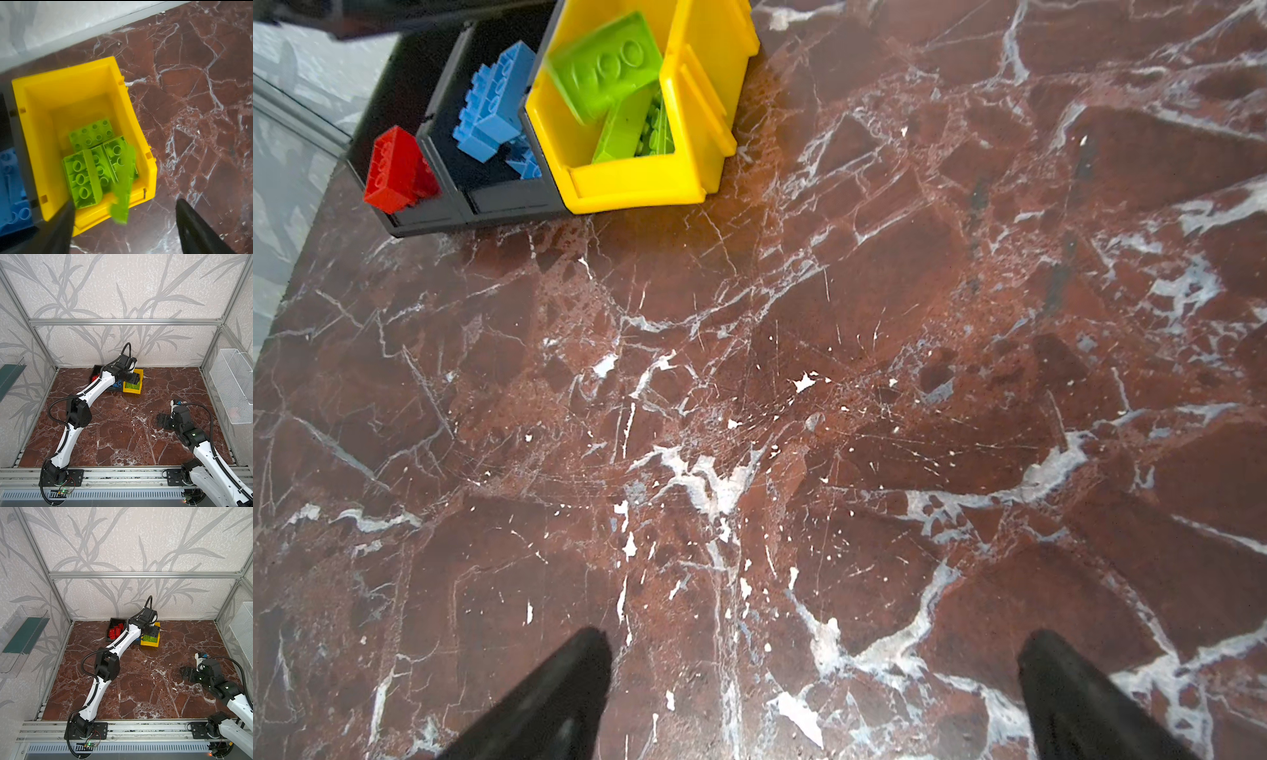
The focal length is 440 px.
(1) Should the TCP slide left or right to align with the tilted brick at (603, 65)?
Solution: Left
(2) Going 43 centimeters along the direction the fingers point: short of the tilted brick at (603, 65) still? Return a boolean.
Solution: False
